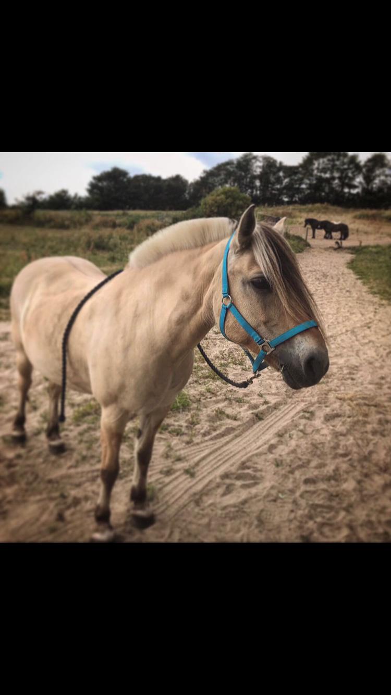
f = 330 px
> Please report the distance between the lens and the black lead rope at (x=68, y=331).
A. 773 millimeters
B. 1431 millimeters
B.
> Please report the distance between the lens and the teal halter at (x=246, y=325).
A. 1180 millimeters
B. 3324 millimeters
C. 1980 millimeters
A.
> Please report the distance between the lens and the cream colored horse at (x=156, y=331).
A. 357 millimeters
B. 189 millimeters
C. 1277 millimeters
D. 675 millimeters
C.
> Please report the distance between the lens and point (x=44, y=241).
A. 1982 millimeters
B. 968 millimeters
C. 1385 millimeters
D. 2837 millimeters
C.
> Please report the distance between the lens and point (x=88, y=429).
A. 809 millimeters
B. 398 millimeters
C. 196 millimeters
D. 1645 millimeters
D.
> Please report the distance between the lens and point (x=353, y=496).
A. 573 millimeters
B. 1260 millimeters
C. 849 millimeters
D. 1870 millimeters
D.
